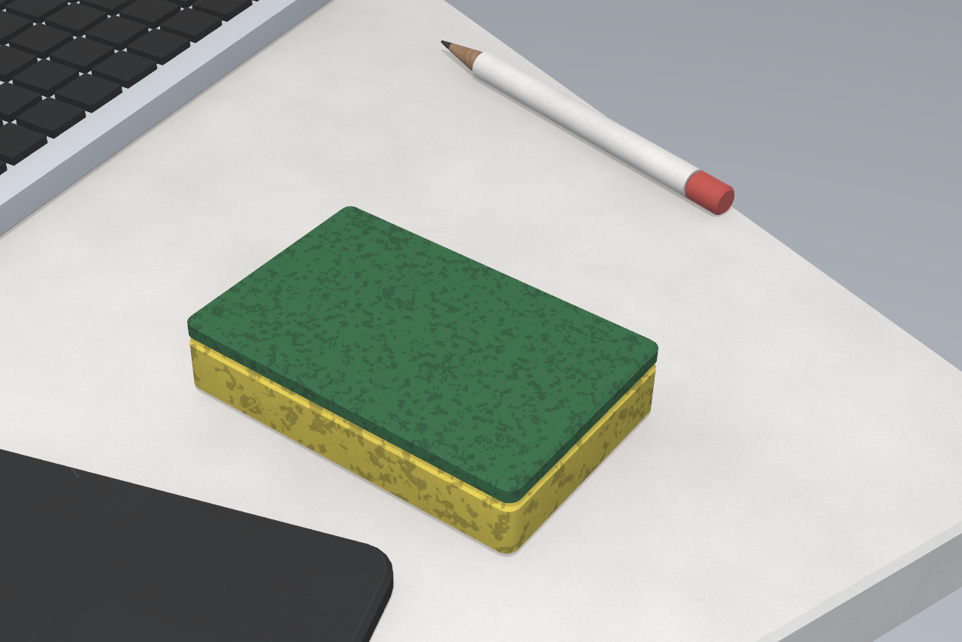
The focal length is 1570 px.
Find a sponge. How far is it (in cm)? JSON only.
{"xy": [426, 373], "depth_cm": 41.3}
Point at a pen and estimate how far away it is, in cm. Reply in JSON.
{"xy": [598, 129], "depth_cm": 54.1}
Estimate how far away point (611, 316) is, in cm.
47.4
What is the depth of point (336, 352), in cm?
41.9
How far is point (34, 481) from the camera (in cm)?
40.3
